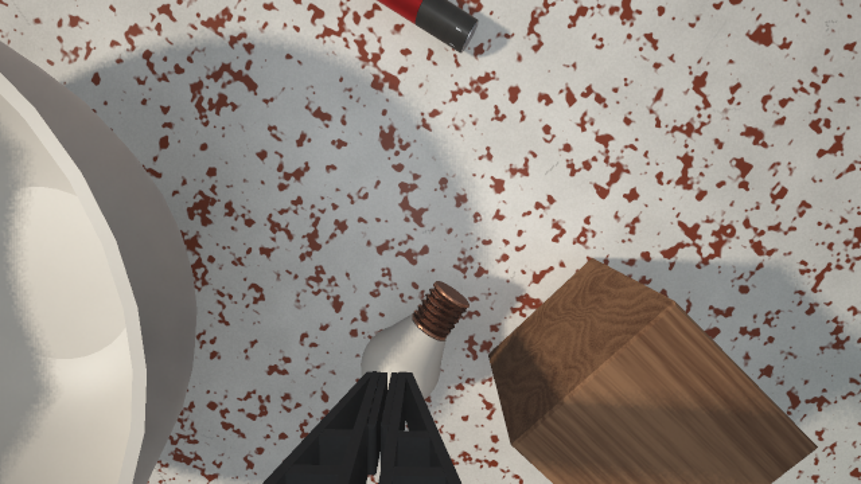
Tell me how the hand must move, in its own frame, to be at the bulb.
Right by 0.007m; up by 0.007m; forward by 0.017m.
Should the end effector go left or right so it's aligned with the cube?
Right.
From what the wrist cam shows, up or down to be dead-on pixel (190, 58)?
Up.
